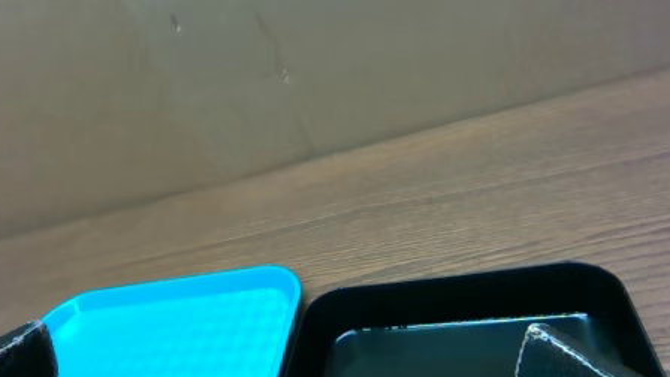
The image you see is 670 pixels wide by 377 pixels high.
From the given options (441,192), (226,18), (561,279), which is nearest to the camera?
(561,279)

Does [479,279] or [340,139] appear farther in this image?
[340,139]

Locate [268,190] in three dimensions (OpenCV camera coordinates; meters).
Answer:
(-0.087, 0.003, 0.619)

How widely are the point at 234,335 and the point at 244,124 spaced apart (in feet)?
1.068

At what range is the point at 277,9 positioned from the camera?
1.842ft

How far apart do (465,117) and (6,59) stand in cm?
62.0

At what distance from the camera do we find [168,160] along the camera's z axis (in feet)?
2.241

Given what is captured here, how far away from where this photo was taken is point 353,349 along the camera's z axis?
0.338 metres

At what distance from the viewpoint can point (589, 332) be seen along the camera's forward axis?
0.295 meters

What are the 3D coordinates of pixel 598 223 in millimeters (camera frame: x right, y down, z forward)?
(195, 26, 383)

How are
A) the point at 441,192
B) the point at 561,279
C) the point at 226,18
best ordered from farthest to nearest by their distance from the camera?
1. the point at 226,18
2. the point at 441,192
3. the point at 561,279

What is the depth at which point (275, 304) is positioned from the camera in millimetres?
414

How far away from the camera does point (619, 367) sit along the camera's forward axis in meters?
0.079

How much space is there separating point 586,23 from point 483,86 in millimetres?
121

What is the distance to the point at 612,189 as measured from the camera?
41.2 cm

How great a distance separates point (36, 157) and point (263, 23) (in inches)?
16.81

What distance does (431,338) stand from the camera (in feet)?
1.075

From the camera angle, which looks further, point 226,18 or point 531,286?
point 226,18

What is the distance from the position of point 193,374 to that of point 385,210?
0.235 metres

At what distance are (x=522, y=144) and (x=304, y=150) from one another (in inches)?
10.71

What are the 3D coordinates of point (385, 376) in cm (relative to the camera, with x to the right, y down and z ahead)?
(3.0, 11.7, 31.2)

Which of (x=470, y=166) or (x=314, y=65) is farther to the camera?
(x=314, y=65)

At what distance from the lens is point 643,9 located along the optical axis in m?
0.536
